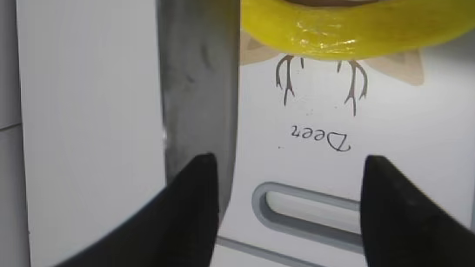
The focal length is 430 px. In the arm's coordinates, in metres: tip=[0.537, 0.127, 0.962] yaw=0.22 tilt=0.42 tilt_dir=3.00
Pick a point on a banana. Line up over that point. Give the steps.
Banana: pixel (424, 18)
Where the gripper would land: (391, 66)
Offset right in the picture ~ 0.020 m
Offset up in the picture ~ 0.035 m
Picture right, in the arm's axes = (cos(yaw), sin(yaw)) = (cos(0.22), sin(0.22)) = (0.976, 0.218)
Picture up, in the arm's axes = (-sin(yaw), cos(yaw)) = (-0.218, 0.976)
Move = offset right * picture right + offset up * picture up = 0.020 * (0.976, 0.218) + 0.035 * (-0.218, 0.976) = (0.012, 0.039) m
Target = tip + move = (0.537, 0.127) + (0.012, 0.039) = (0.549, 0.166) m
Length of the move = sqrt(0.012**2 + 0.039**2) = 0.041 m
Lined up to begin with (within 0.02 m)? 0.041 >= 0.02, so no
